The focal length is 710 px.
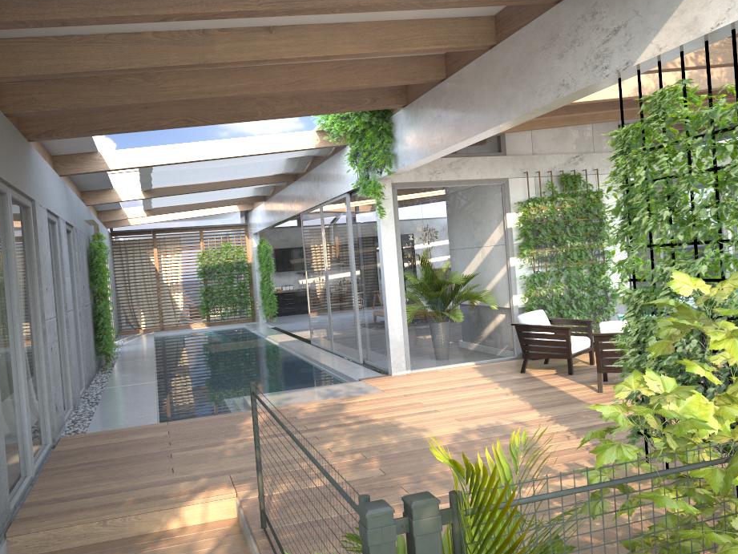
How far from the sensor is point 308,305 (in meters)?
14.7

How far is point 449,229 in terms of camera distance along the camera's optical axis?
33.2 feet

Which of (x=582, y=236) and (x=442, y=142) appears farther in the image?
(x=582, y=236)

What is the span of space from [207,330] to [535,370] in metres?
13.9

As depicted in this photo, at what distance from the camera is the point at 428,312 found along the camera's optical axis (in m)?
10.0

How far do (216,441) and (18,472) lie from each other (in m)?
1.73

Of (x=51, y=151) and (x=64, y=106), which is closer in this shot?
(x=64, y=106)

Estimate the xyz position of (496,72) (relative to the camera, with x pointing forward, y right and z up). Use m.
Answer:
(6.24, 1.13, 1.81)

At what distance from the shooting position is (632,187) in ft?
15.0

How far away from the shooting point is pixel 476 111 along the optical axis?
6678mm

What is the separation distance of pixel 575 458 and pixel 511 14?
12.0 ft

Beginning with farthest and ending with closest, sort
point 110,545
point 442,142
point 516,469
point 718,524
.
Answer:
point 442,142, point 110,545, point 718,524, point 516,469

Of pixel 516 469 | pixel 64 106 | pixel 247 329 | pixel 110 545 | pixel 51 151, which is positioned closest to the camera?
pixel 516 469

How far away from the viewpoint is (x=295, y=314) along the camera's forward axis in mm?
24243

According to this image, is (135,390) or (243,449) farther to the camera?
(135,390)

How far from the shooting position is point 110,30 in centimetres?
527

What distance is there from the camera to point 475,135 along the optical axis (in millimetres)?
6745

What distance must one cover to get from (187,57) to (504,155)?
5.91 m

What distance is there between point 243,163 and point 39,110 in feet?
18.5

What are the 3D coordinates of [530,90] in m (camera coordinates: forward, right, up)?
(5.73, 1.31, 1.52)

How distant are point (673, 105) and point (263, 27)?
316cm

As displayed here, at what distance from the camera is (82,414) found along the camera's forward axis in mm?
8875

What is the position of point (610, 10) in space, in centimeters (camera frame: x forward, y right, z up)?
(468, 161, 177)
